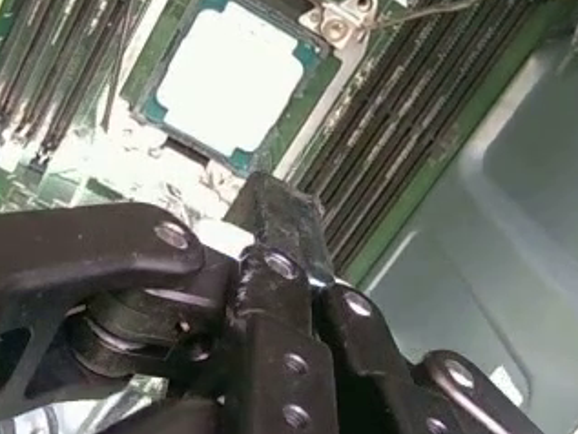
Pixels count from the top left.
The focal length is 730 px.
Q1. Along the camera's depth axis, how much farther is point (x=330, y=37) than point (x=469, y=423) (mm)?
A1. 148

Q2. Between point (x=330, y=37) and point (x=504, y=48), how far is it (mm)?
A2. 64

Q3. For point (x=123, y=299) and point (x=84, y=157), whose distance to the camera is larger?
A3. point (x=84, y=157)

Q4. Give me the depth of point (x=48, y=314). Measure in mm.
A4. 96

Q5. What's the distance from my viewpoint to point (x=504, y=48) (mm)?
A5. 274

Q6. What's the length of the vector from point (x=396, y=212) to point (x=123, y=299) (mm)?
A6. 203

